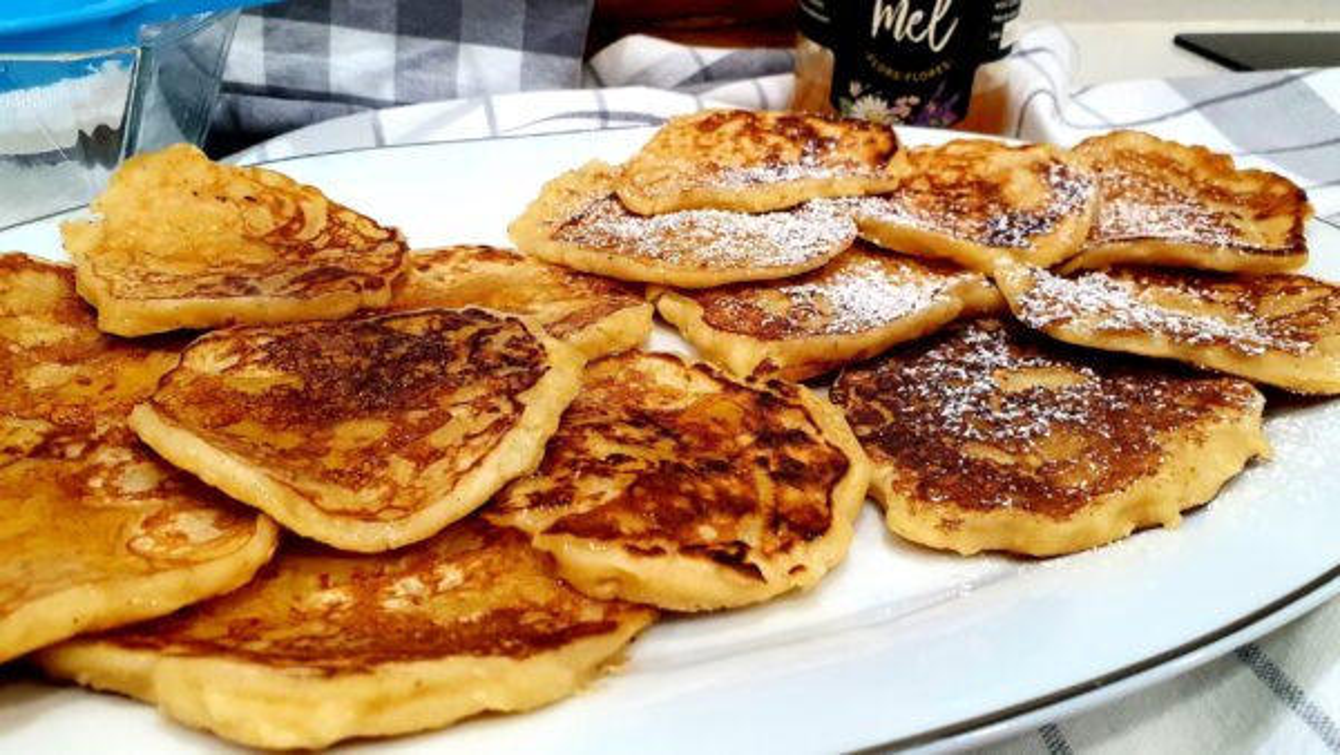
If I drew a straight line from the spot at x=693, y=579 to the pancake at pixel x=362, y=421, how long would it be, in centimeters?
7.7cm
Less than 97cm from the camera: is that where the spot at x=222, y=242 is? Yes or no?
Yes
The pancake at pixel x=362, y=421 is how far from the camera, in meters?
Approximately 0.406m.
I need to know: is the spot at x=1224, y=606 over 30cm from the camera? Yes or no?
Yes
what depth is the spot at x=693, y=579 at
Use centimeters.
Maybe 38.6cm.
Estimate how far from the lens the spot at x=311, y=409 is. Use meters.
About 0.408m.
